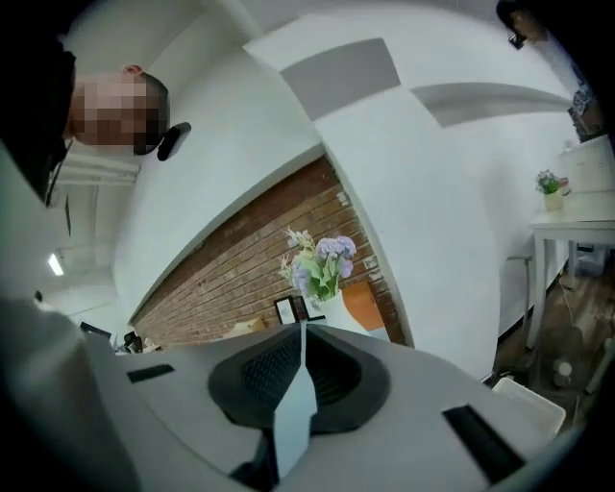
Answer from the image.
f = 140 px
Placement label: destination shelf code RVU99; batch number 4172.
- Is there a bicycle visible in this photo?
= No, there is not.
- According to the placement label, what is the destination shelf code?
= RVU99
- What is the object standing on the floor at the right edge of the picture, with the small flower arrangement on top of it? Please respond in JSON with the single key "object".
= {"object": "white table"}
- Quick sanity check: pixel (258, 225) more than 400 mm out from the camera? Reply YES or NO.
= YES
- Which of the two, pixel (332, 288) or pixel (212, 292), is further from the camera?
= pixel (212, 292)
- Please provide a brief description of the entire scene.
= The photo shows an indoor room with white walls and a section of exposed brick, seen through a wide-angle lens. Flowers stand near the brick section, and a smaller potted arrangement sits on a white table at the right. A person with a blurred face is at the upper left, and part of another person is visible at the upper right.
